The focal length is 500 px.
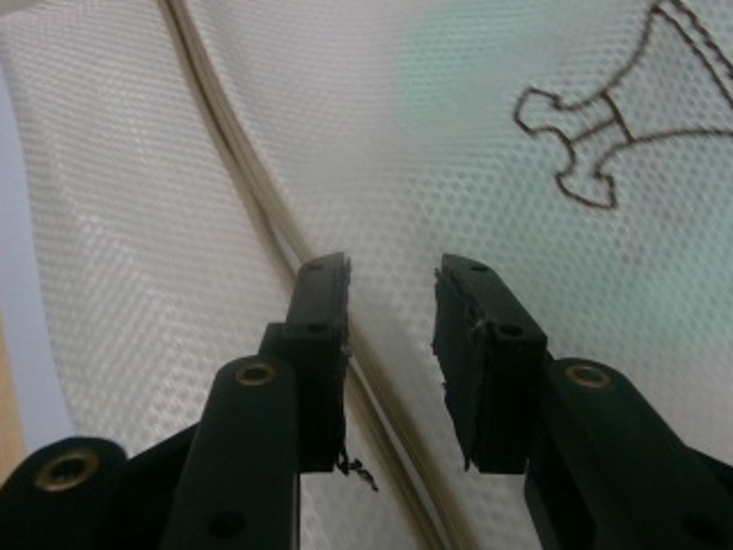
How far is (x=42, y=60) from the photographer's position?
0.198 meters

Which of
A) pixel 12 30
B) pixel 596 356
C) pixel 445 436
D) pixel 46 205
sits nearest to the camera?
pixel 445 436

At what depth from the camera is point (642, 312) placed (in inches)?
5.91

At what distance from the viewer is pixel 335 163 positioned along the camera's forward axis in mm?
177

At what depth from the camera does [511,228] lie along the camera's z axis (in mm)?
149

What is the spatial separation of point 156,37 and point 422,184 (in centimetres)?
13.5

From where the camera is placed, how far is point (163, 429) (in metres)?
0.126

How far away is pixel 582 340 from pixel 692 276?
0.040m

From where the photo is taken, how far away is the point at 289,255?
0.535ft

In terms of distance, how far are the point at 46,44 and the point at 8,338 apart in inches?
4.84

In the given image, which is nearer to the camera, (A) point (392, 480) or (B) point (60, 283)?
(A) point (392, 480)

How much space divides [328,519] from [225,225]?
99 millimetres

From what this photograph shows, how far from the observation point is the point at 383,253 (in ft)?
0.503

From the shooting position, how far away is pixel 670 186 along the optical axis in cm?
15.5

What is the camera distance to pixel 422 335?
0.143 metres

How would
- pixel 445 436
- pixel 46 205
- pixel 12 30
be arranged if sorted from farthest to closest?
pixel 12 30 > pixel 46 205 > pixel 445 436

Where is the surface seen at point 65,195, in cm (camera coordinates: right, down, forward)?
(-10.8, -2.8, 17.3)

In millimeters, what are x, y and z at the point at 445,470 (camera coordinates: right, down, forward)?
(19, 47, 121)

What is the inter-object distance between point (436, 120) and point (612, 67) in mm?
57

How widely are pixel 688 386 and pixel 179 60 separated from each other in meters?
0.213

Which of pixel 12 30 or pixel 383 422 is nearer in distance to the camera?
pixel 383 422

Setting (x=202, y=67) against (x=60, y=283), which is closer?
(x=60, y=283)

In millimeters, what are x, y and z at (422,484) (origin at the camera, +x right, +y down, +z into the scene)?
(14, 52, 124)
